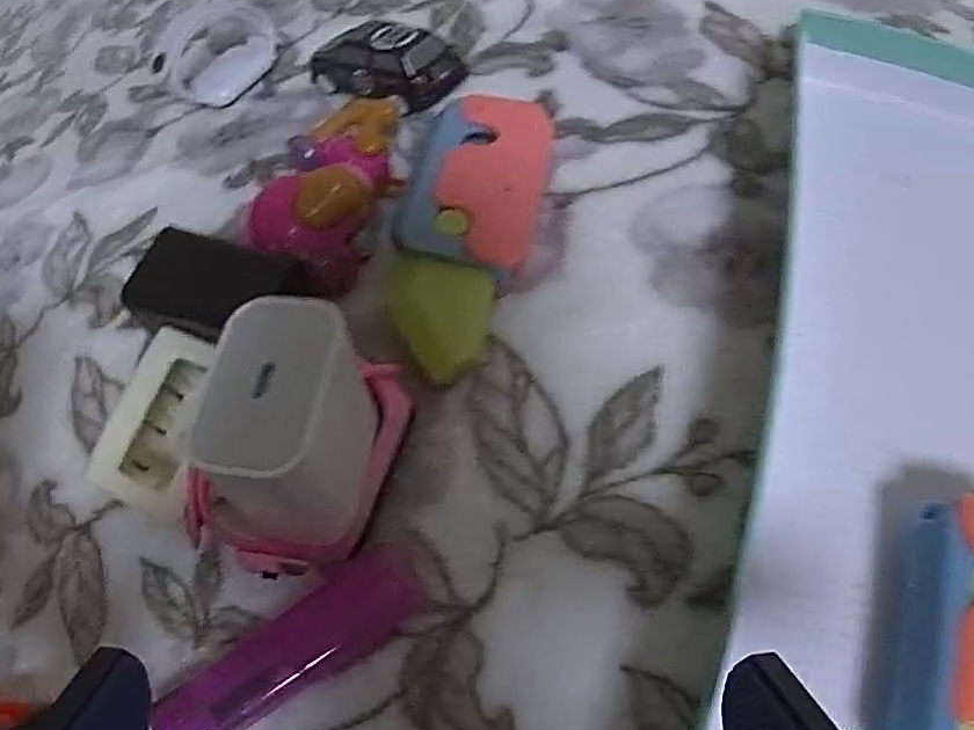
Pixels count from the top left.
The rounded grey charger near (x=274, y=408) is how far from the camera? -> ~139 millimetres
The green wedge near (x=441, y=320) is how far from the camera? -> ~193 millimetres
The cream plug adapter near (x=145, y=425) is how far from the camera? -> ~187 millimetres
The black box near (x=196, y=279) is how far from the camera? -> ~188 millimetres
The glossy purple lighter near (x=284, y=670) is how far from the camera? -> ~165 millimetres
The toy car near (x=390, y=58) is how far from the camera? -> ~241 millimetres
